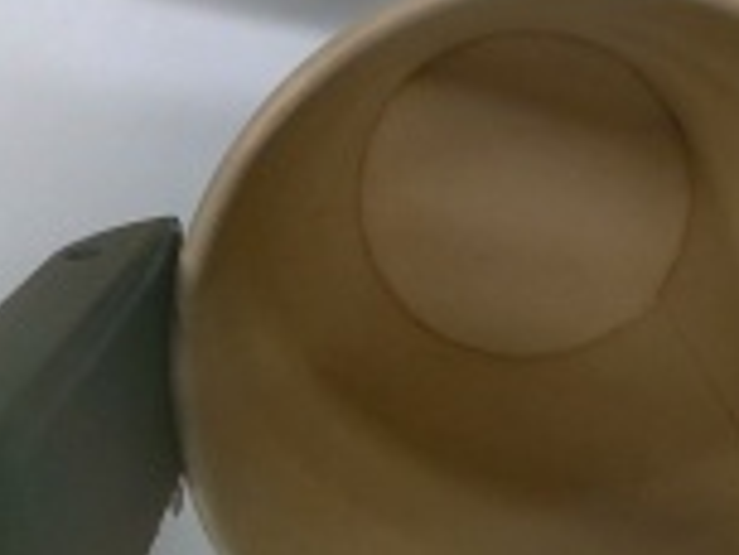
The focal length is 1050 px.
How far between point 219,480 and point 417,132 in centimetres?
9.1

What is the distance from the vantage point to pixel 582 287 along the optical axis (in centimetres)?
18.0

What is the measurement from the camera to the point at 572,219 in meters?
0.176

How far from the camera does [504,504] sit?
149 millimetres

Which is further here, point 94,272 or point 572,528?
point 572,528

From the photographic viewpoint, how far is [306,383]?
140mm

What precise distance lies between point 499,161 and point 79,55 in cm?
22.3

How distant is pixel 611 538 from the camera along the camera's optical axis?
13.8cm

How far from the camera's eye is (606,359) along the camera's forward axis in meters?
0.177

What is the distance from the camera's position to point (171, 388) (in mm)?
94

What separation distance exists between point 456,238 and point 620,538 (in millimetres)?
61

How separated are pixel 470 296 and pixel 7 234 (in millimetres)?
240

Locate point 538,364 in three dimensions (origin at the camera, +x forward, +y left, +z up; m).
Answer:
(0.181, -0.030, -0.015)

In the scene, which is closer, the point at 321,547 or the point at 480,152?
the point at 321,547

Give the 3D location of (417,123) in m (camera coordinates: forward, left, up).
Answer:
(0.174, -0.008, 0.026)

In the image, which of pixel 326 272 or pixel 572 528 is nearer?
pixel 572 528

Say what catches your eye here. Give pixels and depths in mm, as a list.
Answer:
- cup (562,340): 183 mm

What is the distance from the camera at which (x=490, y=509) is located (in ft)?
0.482
